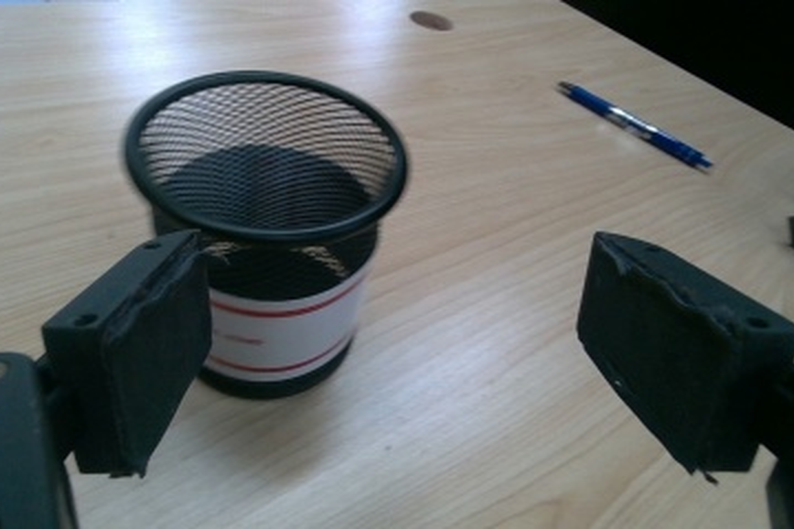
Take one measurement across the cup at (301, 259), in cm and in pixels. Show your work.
True size ~ 12.5 cm
Edges: (234, 70), (338, 363)
Size in the image = sqrt((338 - 234)**2 + (363 - 70)**2) = 311 px
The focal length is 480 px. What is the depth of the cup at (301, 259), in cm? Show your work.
Depth = focal length * true size / size in the image = 480 * 12.5 / 311 = 19.3 cm
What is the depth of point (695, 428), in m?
0.07
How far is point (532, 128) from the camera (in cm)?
39.3
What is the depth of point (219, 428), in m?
0.19
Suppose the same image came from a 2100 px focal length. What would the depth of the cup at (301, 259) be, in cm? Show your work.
Depth = focal length * true size / size in the image = 2100 * 12.5 / 311 = 84.4 cm
